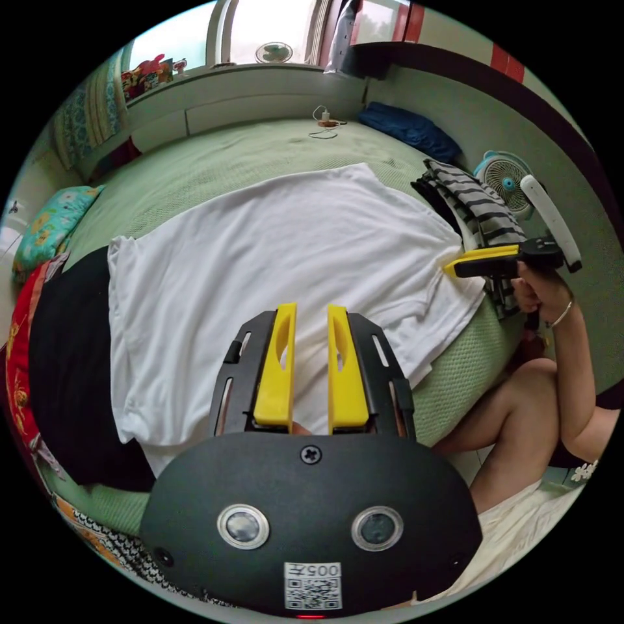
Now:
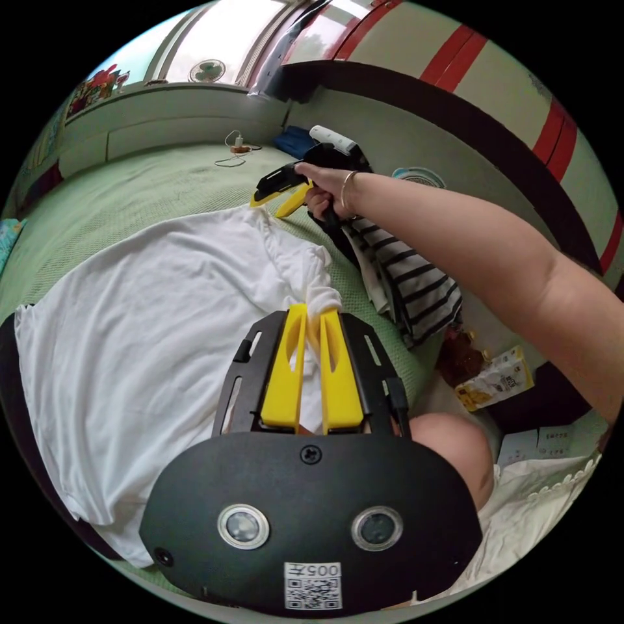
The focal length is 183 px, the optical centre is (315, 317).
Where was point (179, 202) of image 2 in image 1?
[289, 164]
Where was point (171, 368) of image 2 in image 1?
[304, 289]
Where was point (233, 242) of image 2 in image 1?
[351, 199]
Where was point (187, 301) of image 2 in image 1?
[318, 239]
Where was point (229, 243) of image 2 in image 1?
[347, 199]
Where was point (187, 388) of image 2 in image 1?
[318, 307]
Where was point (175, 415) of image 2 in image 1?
[303, 329]
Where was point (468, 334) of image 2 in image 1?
[544, 341]
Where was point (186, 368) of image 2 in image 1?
[319, 291]
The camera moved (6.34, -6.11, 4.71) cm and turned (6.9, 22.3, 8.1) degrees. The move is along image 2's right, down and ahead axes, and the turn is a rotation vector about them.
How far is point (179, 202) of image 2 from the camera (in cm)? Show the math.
Match in image 1: (289, 164)
Lens distortion: too large to triangulate
Depth ≈ 33.4 cm
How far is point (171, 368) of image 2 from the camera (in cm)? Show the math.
Match in image 1: (304, 289)
Lens distortion: too large to triangulate
Depth ≈ 17.5 cm
